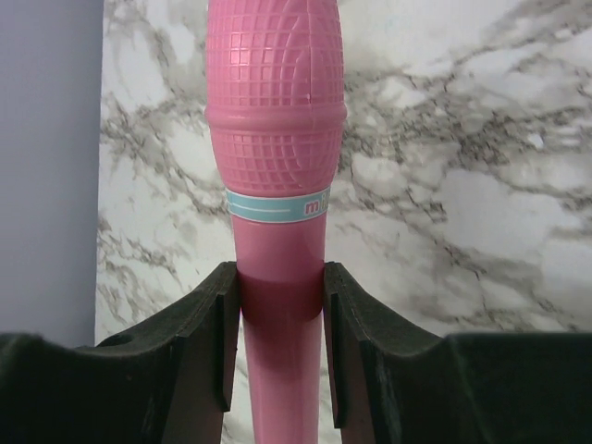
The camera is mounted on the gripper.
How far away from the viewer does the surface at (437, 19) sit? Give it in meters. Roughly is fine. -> ~0.19 m.
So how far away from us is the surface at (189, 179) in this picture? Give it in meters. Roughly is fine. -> ~0.34 m.
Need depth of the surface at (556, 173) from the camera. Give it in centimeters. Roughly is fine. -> ~17 cm.
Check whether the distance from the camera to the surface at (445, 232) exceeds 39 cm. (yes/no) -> No.
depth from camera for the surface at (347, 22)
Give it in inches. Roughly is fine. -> ~9 in.
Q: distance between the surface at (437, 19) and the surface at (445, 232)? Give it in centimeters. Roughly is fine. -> ~12 cm.
